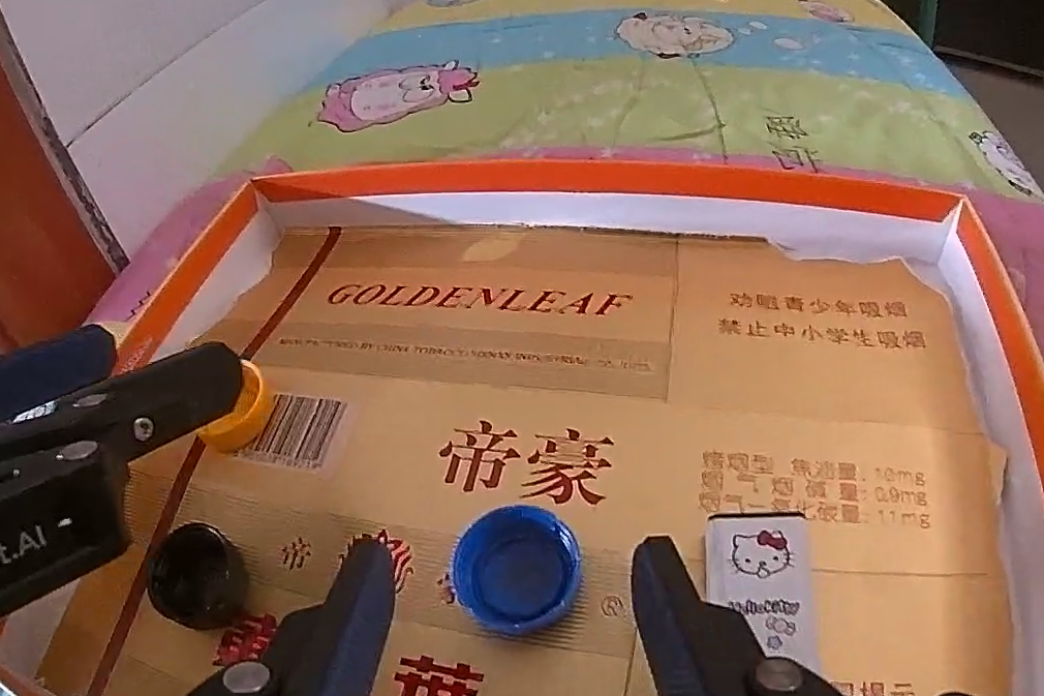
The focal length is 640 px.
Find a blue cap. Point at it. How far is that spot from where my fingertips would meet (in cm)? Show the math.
Where the fingertips would meet: at (523, 564), depth ≈ 12.9 cm
Blue cap: at (515, 570), depth ≈ 15.2 cm
Forward = object depth − fingertip depth = 15.2 − 12.9 = 2.3 cm
Right of the fingertips ≈ -0.2 cm
Down from the fingertips ≈ 0.8 cm
Total distance = √(forward² + right² + down²) = √(2.3² + (-0.2)² + 0.8²) = 2.4 cm
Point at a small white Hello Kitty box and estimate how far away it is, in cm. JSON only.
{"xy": [757, 551], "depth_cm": 13.9}
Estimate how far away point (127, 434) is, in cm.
11.4
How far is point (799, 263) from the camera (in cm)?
21.7
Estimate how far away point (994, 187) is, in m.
0.242
